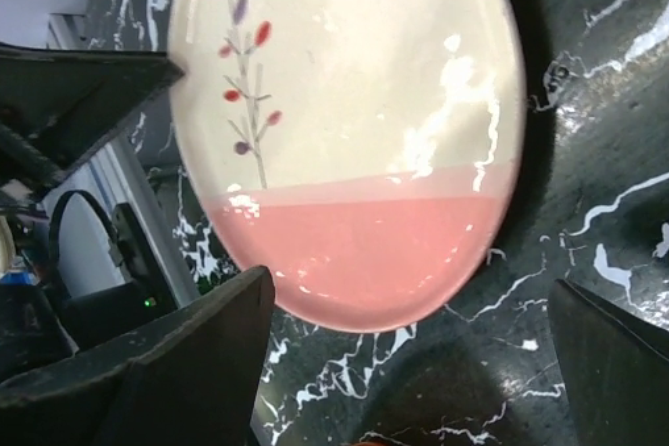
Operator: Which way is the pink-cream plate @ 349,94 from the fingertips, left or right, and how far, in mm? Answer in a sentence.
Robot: The lateral shift required before the jaws line up with the pink-cream plate @ 349,94 is 24 mm left.
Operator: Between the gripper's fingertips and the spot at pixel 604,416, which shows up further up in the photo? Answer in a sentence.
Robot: In the photo, the gripper's fingertips appear further up.
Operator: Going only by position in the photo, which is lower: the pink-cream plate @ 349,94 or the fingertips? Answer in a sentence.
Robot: In the photo, the fingertips appear lower than the pink-cream plate @ 349,94.
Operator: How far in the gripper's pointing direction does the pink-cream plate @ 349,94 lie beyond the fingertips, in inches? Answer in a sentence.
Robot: The forward offset of the pink-cream plate @ 349,94 from the gripper's fingertips along the gripper's pointing direction is 3.9 in.
